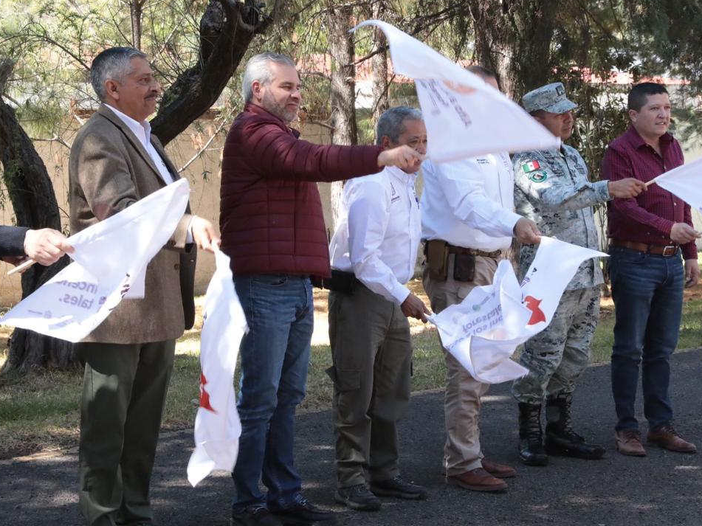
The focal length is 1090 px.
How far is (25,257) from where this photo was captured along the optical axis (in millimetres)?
3892

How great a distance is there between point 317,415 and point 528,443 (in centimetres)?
170

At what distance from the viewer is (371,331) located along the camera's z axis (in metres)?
5.13

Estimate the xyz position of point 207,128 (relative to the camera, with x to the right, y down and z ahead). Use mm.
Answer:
(-1936, -1806, 14557)

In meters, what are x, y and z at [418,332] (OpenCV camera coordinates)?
(0.76, 0.78, 12.31)

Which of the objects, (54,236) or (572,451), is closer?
(54,236)

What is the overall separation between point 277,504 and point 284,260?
1.16 meters

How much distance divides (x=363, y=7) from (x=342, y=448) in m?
6.86

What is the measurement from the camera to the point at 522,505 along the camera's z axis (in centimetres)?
529

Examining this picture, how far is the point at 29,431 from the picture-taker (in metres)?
6.62

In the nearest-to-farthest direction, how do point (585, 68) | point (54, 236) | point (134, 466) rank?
point (54, 236), point (134, 466), point (585, 68)

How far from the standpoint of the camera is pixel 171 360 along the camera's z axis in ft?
14.7

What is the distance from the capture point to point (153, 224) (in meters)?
3.98

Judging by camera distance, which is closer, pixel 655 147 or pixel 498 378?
pixel 498 378

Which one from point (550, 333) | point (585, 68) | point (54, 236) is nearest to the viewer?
point (54, 236)

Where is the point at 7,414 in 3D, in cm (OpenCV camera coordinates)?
(-228, 100, 717)

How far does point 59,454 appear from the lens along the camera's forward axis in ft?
20.1

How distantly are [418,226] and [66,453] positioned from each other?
2.48 metres

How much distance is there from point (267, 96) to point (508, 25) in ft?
18.3

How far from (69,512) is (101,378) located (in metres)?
1.20

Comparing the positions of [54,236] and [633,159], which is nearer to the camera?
[54,236]

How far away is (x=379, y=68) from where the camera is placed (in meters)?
13.4

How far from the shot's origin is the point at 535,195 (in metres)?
5.90
